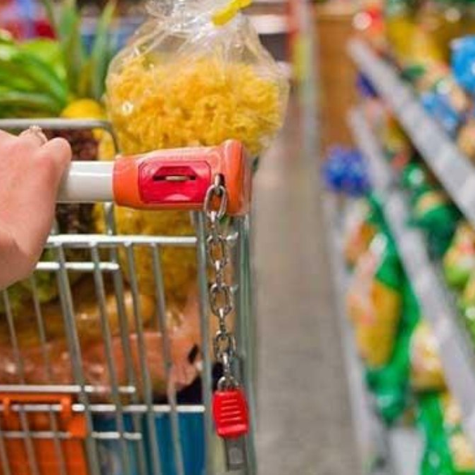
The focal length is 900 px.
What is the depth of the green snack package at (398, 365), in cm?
218.9
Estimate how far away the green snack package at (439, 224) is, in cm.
201.8
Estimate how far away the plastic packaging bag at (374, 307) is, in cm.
233.2
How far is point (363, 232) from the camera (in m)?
2.986
